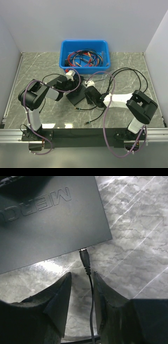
The switch @ (x=35, y=221) — depth? about 12.3 cm
The plug @ (x=84, y=259) — depth? about 13.3 cm
The point at (x=21, y=237) — depth? about 12.5 cm
The point at (x=29, y=250) — depth? about 12.6 cm
